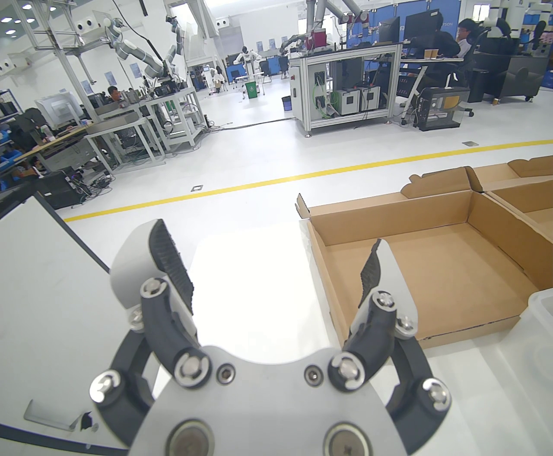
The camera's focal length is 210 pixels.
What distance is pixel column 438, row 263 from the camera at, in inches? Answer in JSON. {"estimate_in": 13.0}
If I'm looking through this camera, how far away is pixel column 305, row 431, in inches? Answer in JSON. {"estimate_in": 1.8}
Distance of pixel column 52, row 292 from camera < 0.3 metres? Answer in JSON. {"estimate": false}
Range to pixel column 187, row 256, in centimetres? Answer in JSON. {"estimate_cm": 149.3}
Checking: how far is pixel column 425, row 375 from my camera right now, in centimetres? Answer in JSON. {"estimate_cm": 6.5}
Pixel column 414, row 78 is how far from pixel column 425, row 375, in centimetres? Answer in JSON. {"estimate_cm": 361.0}
